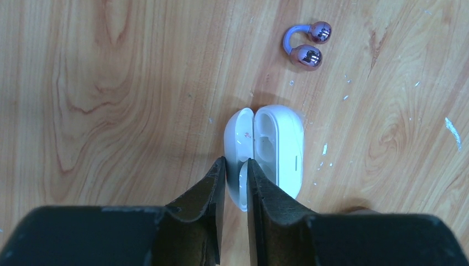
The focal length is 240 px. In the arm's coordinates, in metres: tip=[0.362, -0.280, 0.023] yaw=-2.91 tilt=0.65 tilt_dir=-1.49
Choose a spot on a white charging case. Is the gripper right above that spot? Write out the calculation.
White charging case: pixel (264, 136)
Spot straight below the gripper: (236, 163)
Error right in the image: about 0.016 m
Error up in the image: about 0.018 m
Image right, in the arm's axes = (cos(yaw), sin(yaw)) = (cos(-2.91), sin(-2.91)) = (-0.973, -0.230)
Image up, in the arm's axes = (-sin(yaw), cos(yaw)) = (0.230, -0.973)
Move = error right * image right + error up * image up = 0.016 * (-0.973, -0.230) + 0.018 * (0.230, -0.973) = (-0.011, -0.021) m
New position = tip + move = (0.362, -0.280) + (-0.011, -0.021) = (0.351, -0.301) m
Length of the move = sqrt((-0.011)^2 + (-0.021)^2) = 0.024 m
Lined up (within 0.02 m)? 0.024 >= 0.02, so no
